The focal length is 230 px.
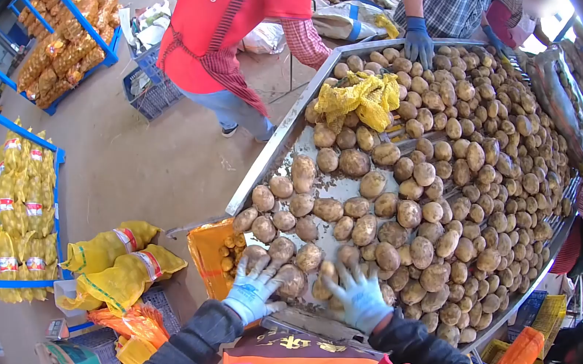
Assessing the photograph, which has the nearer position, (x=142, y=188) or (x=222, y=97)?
(x=222, y=97)

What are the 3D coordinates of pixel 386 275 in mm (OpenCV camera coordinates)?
(220, 211, 450)

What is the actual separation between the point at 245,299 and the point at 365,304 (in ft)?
0.775

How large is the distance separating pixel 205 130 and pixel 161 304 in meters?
1.160

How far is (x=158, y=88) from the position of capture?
1.235 meters

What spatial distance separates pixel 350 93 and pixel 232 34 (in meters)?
0.371

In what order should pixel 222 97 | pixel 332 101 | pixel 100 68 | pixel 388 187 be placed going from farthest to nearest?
pixel 100 68 → pixel 222 97 → pixel 388 187 → pixel 332 101

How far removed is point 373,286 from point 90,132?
2299mm

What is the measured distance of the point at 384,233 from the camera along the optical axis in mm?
481

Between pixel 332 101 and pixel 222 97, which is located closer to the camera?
pixel 332 101

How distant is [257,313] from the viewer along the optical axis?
388 millimetres

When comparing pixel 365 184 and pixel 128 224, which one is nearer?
pixel 365 184

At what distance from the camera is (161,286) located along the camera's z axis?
114.2 cm

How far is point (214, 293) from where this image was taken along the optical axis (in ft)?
1.805

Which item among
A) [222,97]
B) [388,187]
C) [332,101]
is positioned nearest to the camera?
[332,101]

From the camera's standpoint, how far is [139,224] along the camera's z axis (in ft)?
3.678

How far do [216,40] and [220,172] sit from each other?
901mm

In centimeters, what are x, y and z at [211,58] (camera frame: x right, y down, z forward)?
(-23.2, -37.2, 56.9)

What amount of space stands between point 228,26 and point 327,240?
2.008 ft

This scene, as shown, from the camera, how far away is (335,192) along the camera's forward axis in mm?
551

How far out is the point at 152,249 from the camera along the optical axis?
1.064 metres

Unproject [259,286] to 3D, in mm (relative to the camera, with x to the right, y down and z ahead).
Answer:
(-62, 210, 417)

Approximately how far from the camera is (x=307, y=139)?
583 mm
